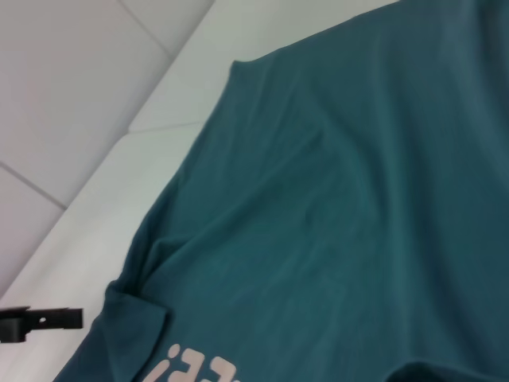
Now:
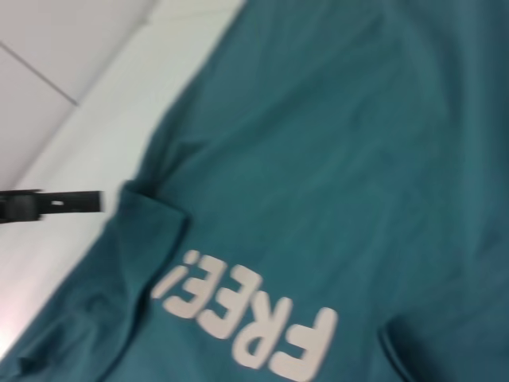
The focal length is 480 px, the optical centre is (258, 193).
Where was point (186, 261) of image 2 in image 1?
[170, 355]
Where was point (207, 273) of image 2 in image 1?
[189, 366]
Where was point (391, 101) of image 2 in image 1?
[333, 204]
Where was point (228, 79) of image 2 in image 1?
[201, 184]
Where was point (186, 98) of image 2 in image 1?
[165, 202]
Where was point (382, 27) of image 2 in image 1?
[324, 141]
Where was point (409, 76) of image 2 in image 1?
[345, 182]
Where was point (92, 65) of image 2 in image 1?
[80, 172]
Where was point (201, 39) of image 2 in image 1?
[177, 148]
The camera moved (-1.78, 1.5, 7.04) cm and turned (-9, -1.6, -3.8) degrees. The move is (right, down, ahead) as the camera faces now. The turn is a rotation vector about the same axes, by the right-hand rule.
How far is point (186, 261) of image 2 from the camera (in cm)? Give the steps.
Match in image 1: (170, 355)
Lens distortion: small
Without the rotation = (170, 355) rotated by (9, 1.6, 3.8) degrees = (179, 269)
Shift in y = 269 − 261 = 8 px, too small to triangulate
Depth ≈ 40.7 cm
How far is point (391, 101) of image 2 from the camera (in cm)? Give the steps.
Match in image 1: (333, 204)
Lens distortion: small
Without the rotation = (333, 204) rotated by (9, 1.6, 3.8) degrees = (349, 134)
Shift in x = 349 − 391 = -42 px
Pixels from centre = 349 − 258 = 91 px
Depth = (focal length × move right − pixels from centre × move ahead) ÷ shift = (480 × (-1.78) − 91 × 7.04) ÷ (-42) = (-854.4 − 640.64) ÷ (-42) = -1495.04 ÷ (-42) = 35.6 cm
